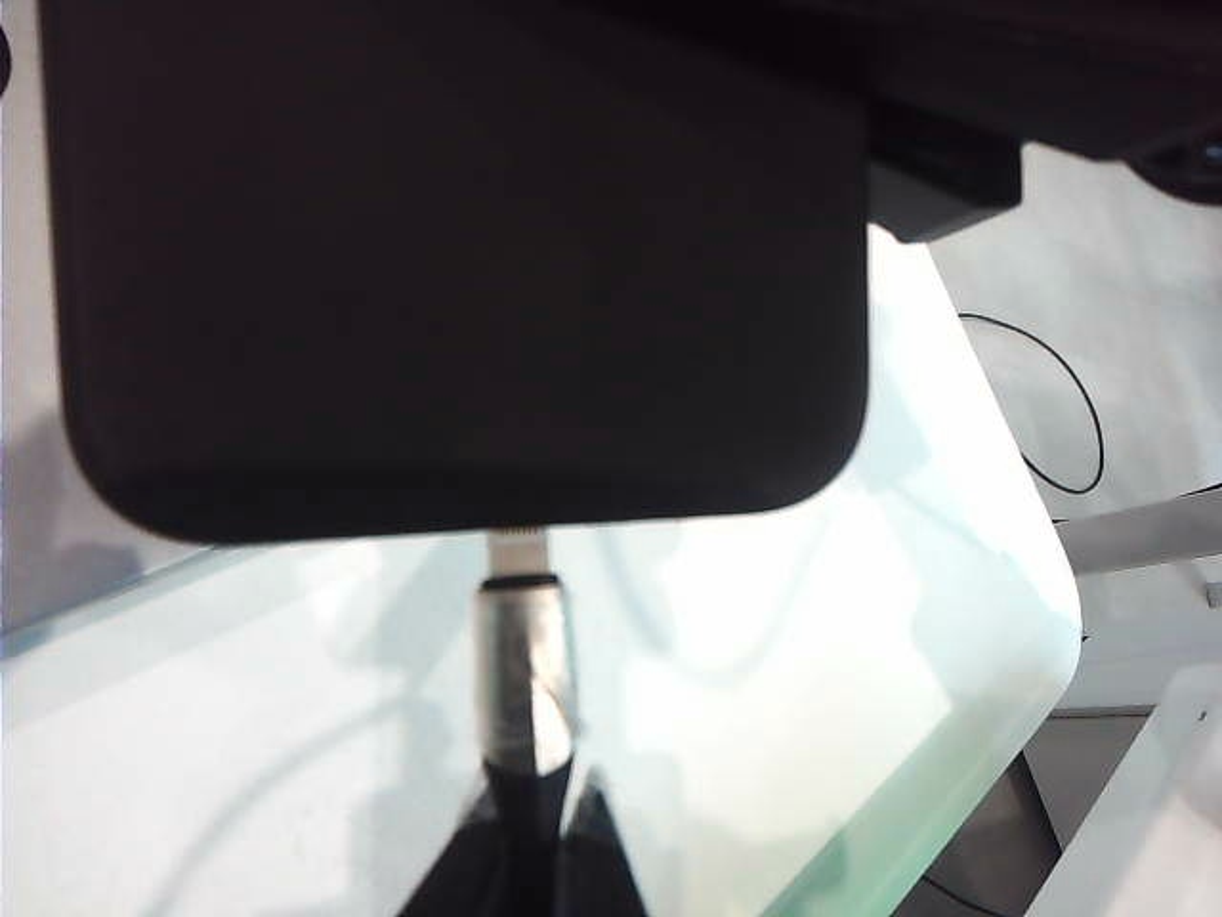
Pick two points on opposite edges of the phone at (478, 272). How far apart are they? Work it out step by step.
Real span: about 7.3 cm
Endpoints: (54, 272), (865, 272)
Span in pixels = 865 - 54 = 811 px
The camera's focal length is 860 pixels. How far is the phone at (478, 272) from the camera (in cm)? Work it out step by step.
Depth = focal length * real span / span in pixels = 860 * 7.3 / 811 = 7.7 cm
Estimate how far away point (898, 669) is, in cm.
32.6
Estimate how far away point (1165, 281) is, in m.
2.309
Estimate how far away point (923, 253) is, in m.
0.402
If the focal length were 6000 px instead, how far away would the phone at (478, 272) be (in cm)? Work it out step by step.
Depth = focal length * real span / span in pixels = 6000 * 7.3 / 811 = 54.0 cm
